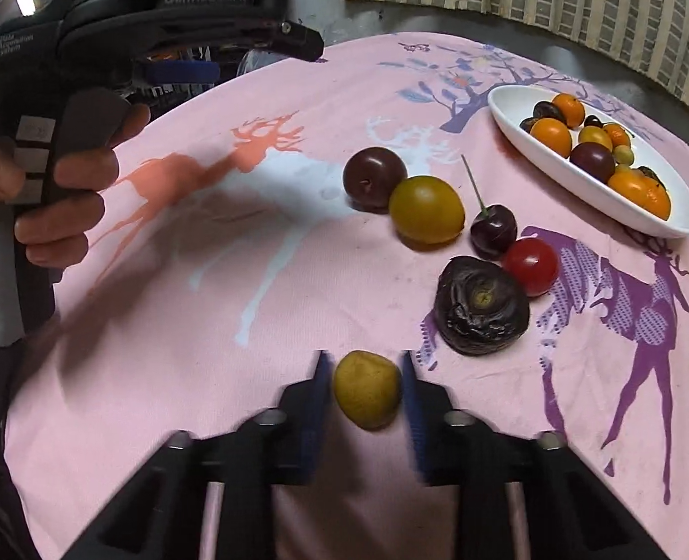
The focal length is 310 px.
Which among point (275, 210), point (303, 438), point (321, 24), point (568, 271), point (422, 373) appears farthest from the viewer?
point (321, 24)

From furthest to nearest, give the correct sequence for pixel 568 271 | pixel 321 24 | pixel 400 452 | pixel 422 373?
1. pixel 321 24
2. pixel 568 271
3. pixel 422 373
4. pixel 400 452

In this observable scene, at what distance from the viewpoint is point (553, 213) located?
176mm

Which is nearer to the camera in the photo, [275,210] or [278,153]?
[275,210]

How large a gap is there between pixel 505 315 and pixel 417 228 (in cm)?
6.4

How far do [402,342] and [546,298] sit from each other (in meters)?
0.08

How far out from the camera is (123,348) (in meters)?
0.14

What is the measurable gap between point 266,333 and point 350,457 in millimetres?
68

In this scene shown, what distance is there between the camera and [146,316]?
0.15 m

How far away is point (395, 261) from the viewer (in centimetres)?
16.2

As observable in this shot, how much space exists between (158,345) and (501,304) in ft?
0.55

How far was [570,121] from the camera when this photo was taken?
25.0cm

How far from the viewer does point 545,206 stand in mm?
180

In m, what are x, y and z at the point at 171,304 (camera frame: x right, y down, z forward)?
(-0.098, 0.013, 0.154)

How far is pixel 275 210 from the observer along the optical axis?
0.19 metres

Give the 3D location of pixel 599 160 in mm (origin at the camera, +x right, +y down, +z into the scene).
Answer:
(190, -92, 159)

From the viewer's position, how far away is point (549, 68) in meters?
0.43

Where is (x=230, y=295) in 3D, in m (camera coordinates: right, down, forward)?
(-0.060, 0.008, 0.155)

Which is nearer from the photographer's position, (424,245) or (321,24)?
(424,245)

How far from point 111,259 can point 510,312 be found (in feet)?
0.84

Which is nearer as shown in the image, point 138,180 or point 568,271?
point 568,271

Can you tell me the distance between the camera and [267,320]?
5.69 inches

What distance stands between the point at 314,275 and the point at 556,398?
0.14m
